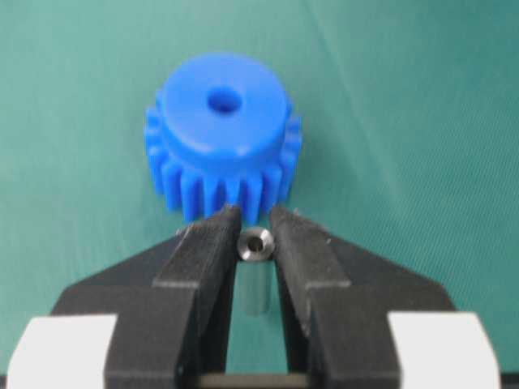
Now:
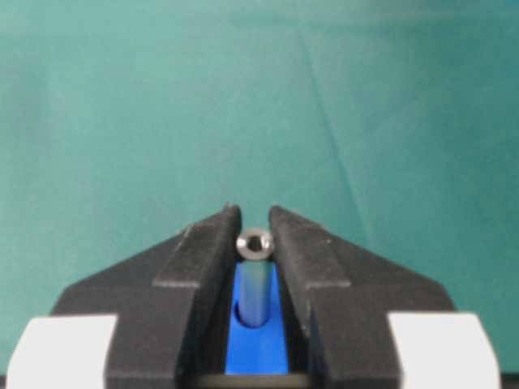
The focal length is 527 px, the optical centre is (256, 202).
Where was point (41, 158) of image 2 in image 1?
[22, 29]
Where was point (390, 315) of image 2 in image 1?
on the gripper
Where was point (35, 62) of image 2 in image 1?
out of view
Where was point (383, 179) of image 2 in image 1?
[354, 32]
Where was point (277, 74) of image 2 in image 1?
out of view
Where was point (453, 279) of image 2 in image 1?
[425, 110]
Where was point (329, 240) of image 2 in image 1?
on the gripper
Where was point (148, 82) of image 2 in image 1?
out of view
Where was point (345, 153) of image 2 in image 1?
[316, 13]
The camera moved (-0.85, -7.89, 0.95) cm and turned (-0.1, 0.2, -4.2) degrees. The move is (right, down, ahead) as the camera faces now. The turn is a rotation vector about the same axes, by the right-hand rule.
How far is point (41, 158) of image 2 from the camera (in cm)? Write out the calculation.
In image 1: (22, 29)
Lens distortion: small
Without the rotation = (22, 29) rotated by (0.1, -0.2, 4.2) degrees = (33, 11)
Shift in y = 11 − 158 = -147 px
Pixels from centre = 11 − 202 = -191 px
Depth = (focal length × move down − pixels from centre × move ahead) / shift = (527 × (-7.89) − (-191) × 0.95) / (-147) = (-4158.03 − (-181.45)) / (-147) = -3976.58 / (-147) = 27.1 cm
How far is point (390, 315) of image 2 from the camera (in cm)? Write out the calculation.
In image 1: it moves with the camera, so can't triangulate
Estimated depth ≈ 7.7 cm
